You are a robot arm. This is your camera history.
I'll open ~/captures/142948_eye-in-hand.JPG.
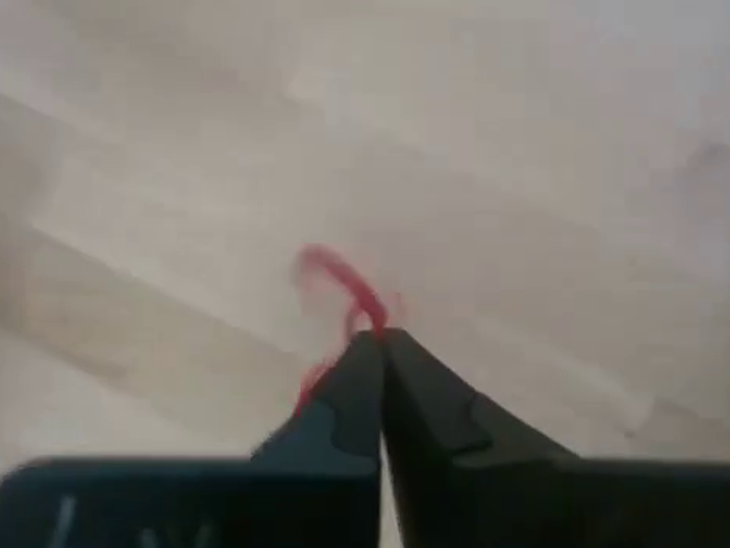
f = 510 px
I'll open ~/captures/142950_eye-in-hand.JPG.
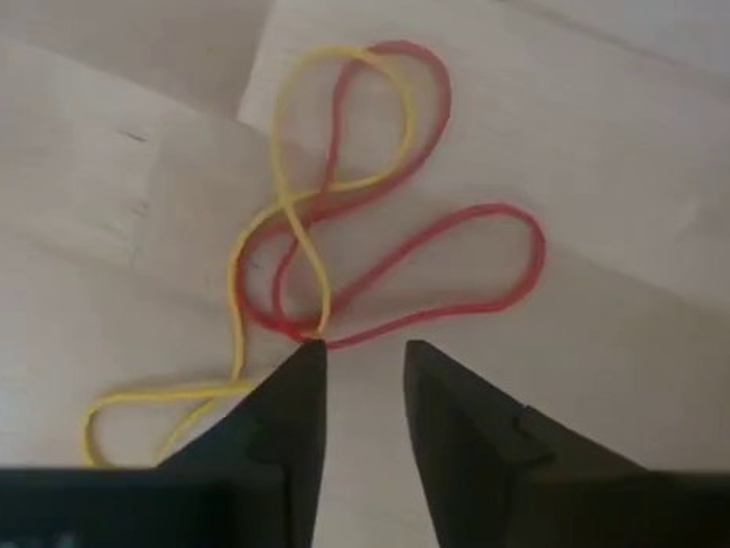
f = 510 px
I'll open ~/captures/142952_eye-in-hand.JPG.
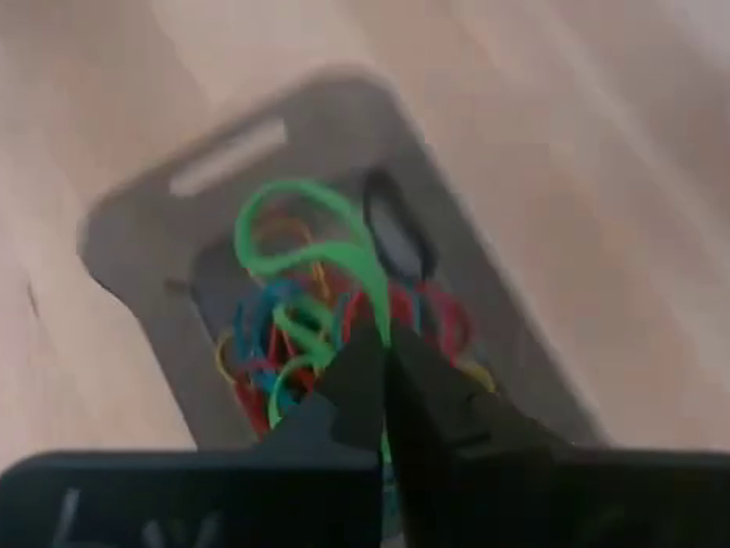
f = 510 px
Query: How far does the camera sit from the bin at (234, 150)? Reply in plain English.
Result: It's about 0.279 m away.
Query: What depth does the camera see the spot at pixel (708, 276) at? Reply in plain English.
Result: Approximately 0.257 m.
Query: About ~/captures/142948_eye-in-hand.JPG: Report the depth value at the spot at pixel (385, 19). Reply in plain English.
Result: Roughly 0.192 m from the viewpoint.
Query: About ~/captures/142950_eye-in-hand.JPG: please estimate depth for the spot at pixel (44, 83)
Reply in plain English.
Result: I'd estimate 0.114 m.
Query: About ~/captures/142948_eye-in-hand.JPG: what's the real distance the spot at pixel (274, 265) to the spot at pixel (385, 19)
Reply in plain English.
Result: It's about 0.103 m.
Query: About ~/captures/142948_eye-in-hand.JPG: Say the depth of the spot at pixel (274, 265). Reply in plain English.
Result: About 0.200 m from the camera.
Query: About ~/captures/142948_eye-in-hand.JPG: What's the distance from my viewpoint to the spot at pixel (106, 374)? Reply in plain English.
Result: About 0.205 m.
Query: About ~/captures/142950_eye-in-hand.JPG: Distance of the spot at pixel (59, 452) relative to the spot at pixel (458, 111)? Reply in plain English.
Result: Close to 0.151 m.
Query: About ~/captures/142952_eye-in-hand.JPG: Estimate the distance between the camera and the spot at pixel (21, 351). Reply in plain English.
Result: Somewhere near 0.270 m.
